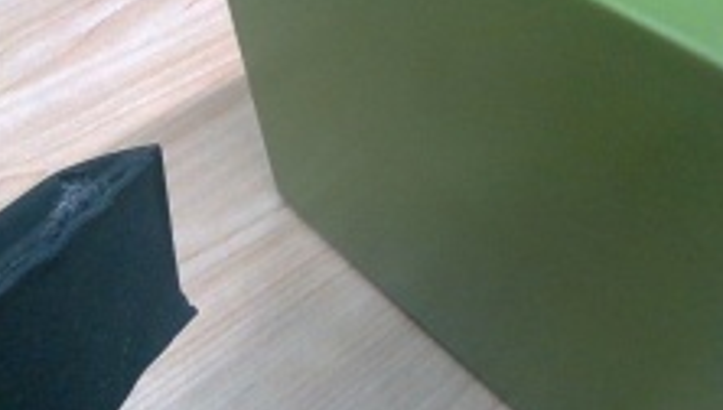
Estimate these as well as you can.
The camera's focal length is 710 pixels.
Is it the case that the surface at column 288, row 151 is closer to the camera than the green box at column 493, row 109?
no
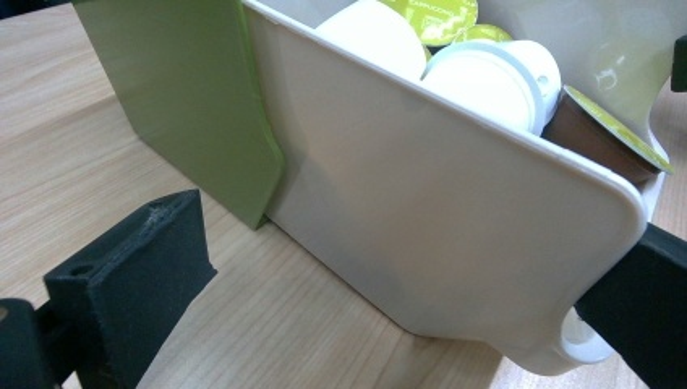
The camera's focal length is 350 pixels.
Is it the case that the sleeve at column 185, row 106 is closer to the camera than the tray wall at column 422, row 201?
no
